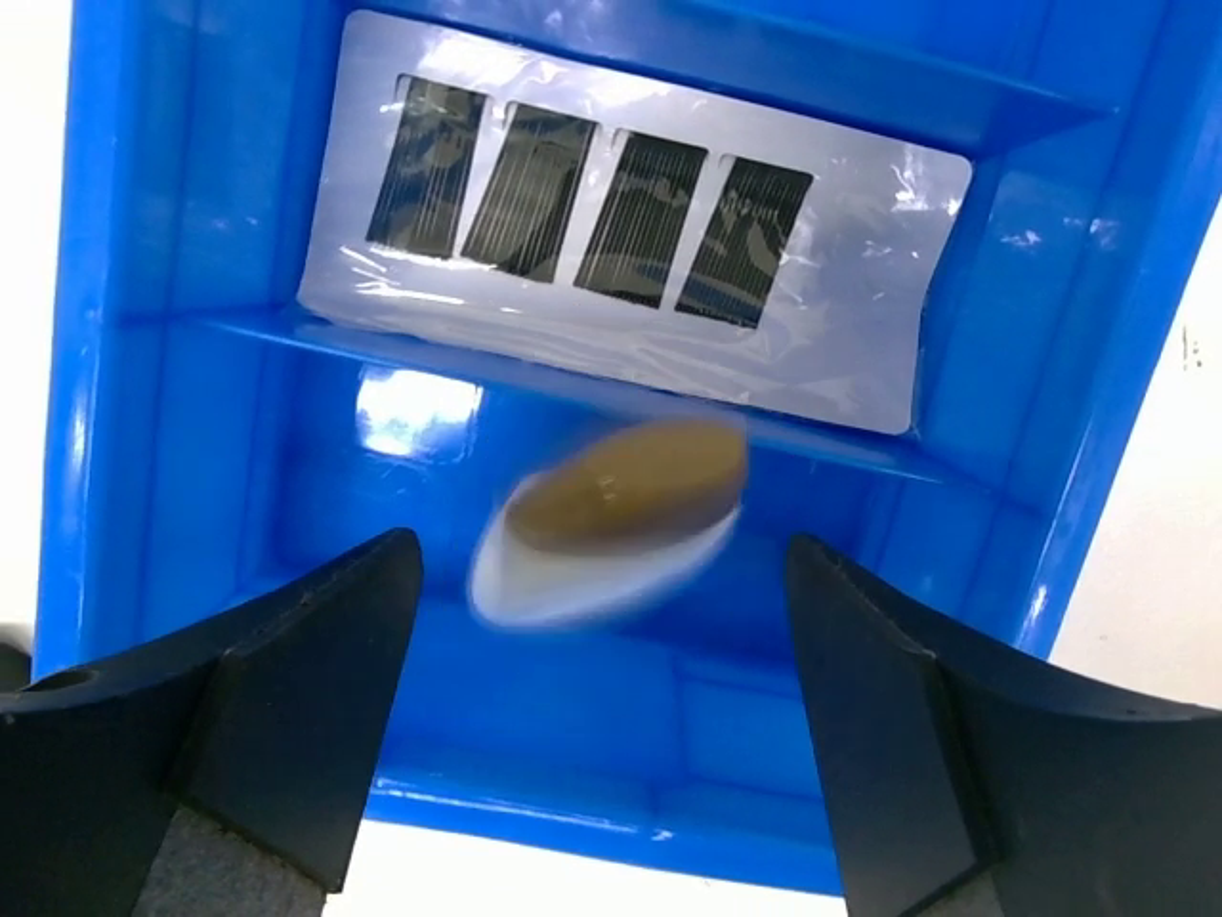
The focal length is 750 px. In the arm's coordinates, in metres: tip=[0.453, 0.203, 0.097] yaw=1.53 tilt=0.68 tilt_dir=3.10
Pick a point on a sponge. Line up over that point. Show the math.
Sponge: at (608, 522)
Where the gripper would land: (602, 525)
Offset right in the image ~ 0.001 m
Offset up in the image ~ 0.001 m
Image right, in the arm's axes = (cos(yaw), sin(yaw)) = (cos(1.53), sin(1.53)) = (0.041, 0.999)
Image up, in the arm's axes = (-sin(yaw), cos(yaw)) = (-0.999, 0.041)
Move = offset right * image right + offset up * image up = 0.001 * (0.041, 0.999) + 0.001 * (-0.999, 0.041) = (-0.001, 0.001) m
New position = tip + move = (0.453, 0.203) + (-0.001, 0.001) = (0.452, 0.204) m
Length of the move = sqrt((-0.001)**2 + 0.001**2) = 0.001 m
Lined up before moving (within 0.02 m)? 0.001 < 0.02, so yes
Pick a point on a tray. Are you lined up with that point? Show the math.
Tray: at (172, 480)
Where the gripper would land: (602, 525)
Offset right in the image ~ -0.094 m
Offset up in the image ~ 0.011 m
Image right, in the arm's axes = (cos(yaw), sin(yaw)) = (cos(1.53), sin(1.53)) = (0.041, 0.999)
Image up, in the arm's axes = (-sin(yaw), cos(yaw)) = (-0.999, 0.041)
Move = offset right * image right + offset up * image up = -0.094 * (0.041, 0.999) + 0.011 * (-0.999, 0.041) = (-0.015, -0.093) m
New position = tip + move = (0.453, 0.203) + (-0.015, -0.093) = (0.438, 0.110) m
Length of the move = sqrt((-0.015)**2 + (-0.093)**2) = 0.094 m
Lined up (within 0.02 m)? 0.094 >= 0.02, so no
